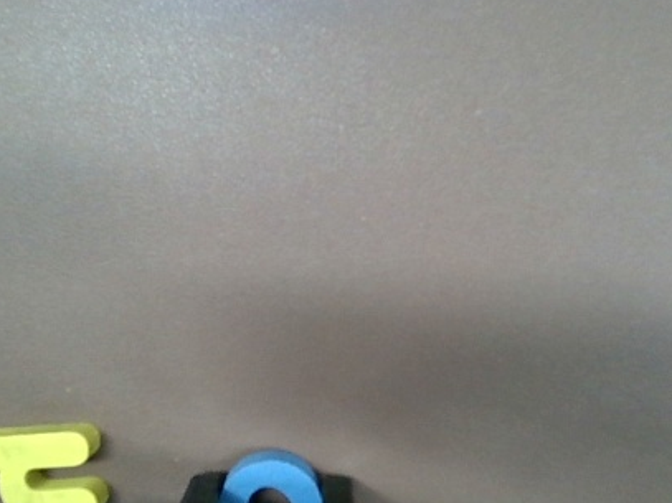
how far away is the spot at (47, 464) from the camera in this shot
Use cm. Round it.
approx. 15cm
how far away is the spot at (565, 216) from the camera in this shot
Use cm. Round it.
approx. 15cm
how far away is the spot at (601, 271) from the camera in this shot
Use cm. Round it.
approx. 15cm
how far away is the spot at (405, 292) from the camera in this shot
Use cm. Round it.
approx. 15cm
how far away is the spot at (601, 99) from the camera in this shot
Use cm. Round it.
approx. 15cm
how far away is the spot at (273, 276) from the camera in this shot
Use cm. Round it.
approx. 15cm
